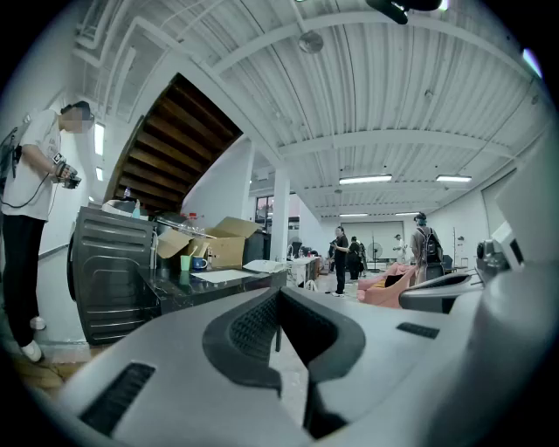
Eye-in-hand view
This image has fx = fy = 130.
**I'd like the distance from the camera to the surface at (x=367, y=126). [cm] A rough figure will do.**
Approx. 155 centimeters.

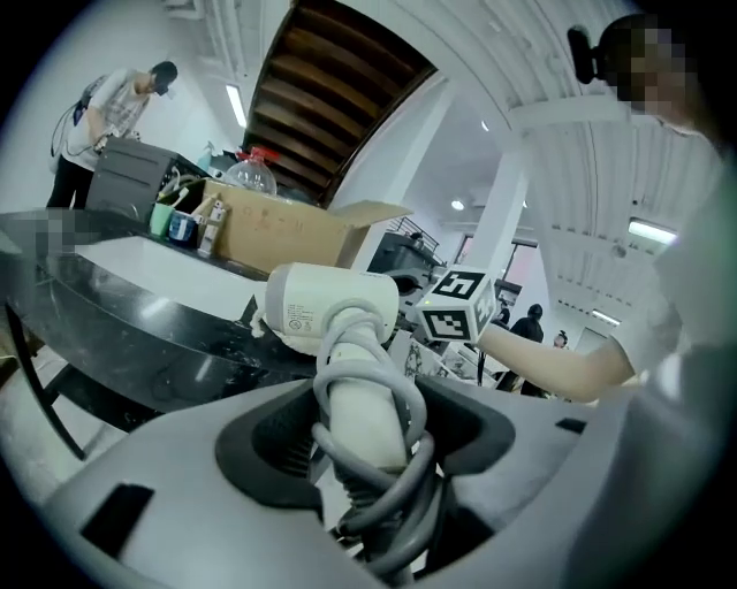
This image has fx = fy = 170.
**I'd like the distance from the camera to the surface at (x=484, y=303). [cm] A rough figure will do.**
Approx. 18 centimeters.

